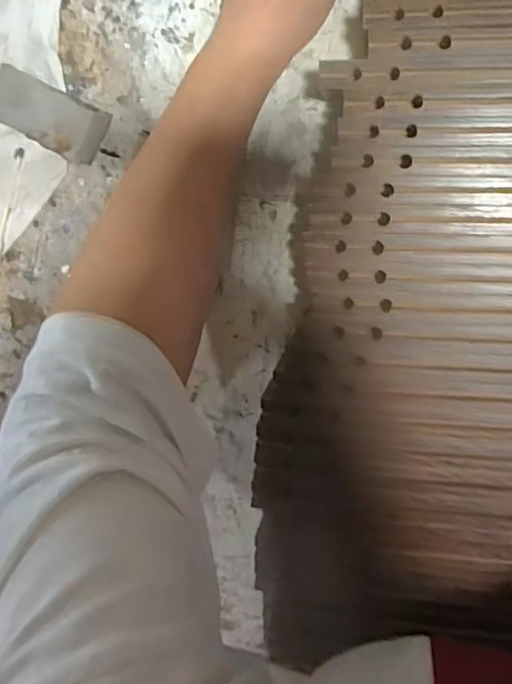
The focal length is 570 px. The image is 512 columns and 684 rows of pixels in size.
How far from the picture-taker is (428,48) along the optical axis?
0.875 ft

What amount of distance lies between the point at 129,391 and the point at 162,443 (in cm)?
2.8

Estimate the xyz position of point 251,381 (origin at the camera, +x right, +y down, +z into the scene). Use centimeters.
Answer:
(-0.2, 2.0, 37.7)

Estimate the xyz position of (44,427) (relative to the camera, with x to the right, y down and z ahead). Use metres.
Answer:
(-0.089, 0.032, 0.265)

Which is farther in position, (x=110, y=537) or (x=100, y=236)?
(x=100, y=236)

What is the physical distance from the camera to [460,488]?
1.041 feet

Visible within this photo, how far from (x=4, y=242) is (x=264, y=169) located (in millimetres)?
177

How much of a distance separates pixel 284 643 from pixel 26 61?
1.220 ft

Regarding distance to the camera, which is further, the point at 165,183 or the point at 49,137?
the point at 49,137

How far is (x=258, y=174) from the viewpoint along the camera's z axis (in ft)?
1.124

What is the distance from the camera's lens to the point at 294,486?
0.341 metres

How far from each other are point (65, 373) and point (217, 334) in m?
0.123

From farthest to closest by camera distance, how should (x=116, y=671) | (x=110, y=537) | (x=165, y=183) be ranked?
(x=165, y=183)
(x=110, y=537)
(x=116, y=671)

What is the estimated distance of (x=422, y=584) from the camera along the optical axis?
324 mm

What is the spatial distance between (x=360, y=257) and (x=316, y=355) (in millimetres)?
59

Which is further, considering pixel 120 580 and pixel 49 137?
pixel 49 137

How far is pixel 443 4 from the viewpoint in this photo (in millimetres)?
259

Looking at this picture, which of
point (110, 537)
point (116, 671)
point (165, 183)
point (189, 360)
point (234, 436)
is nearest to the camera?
point (116, 671)

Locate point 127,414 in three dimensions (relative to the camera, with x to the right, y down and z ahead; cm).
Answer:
(-5.6, 2.8, 27.5)

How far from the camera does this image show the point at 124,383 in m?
0.278

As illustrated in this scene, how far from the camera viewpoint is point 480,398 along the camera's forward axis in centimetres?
30.8

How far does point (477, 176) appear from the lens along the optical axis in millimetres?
284

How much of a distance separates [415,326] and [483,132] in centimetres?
10.8
